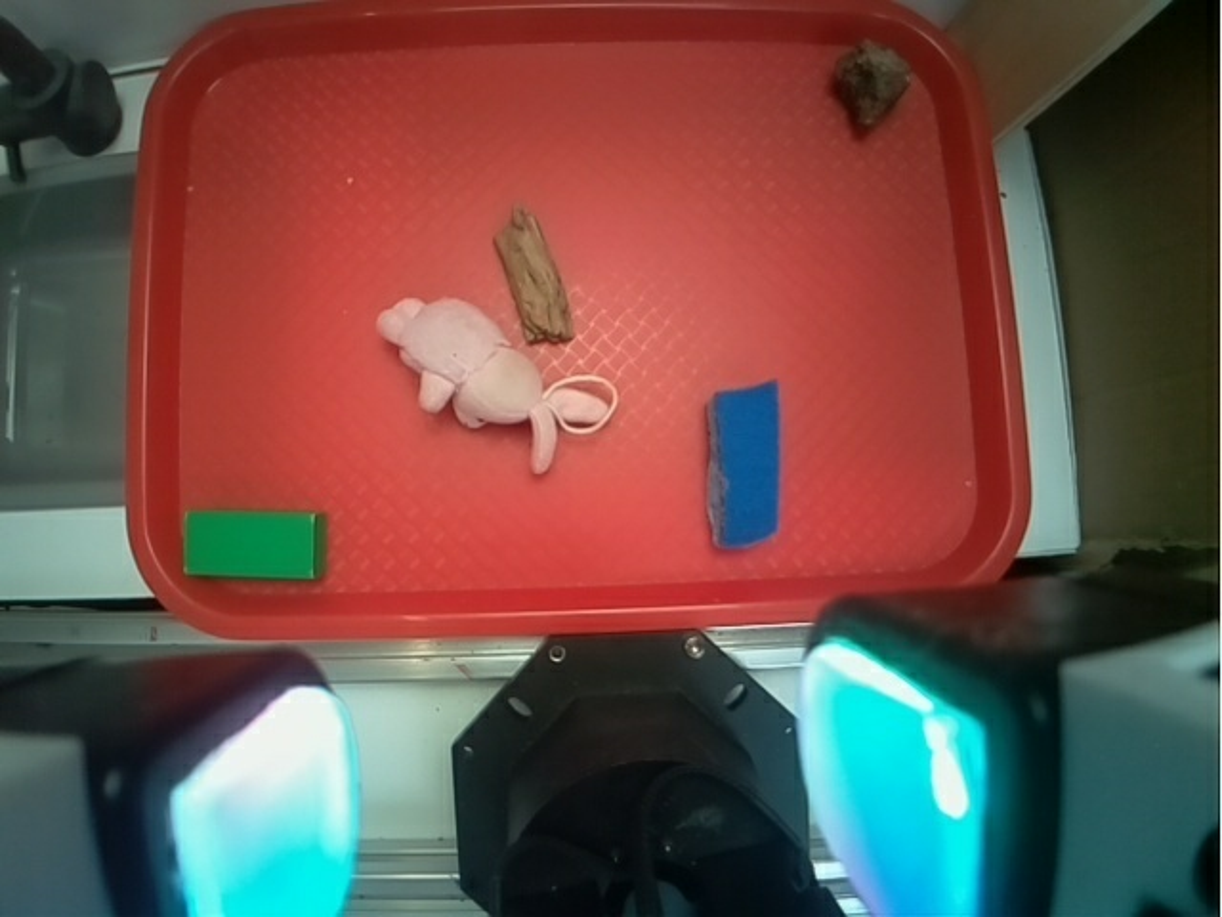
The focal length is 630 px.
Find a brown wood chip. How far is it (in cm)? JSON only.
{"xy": [533, 277], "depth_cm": 28.2}
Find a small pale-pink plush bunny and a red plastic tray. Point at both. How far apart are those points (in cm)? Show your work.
Small pale-pink plush bunny: pixel (478, 373), depth ≈ 25.5 cm
Red plastic tray: pixel (573, 608), depth ≈ 26.8 cm
Difference across the image ≈ 10.5 cm
Depth difference = 26.8 − 25.5 = 1.3 cm
Distance = √(difference across the image² + depth difference²) = √(10.5² + 1.3²) = 10.6 cm
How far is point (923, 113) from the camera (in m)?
0.30
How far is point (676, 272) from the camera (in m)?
0.29
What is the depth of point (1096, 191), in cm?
27.4
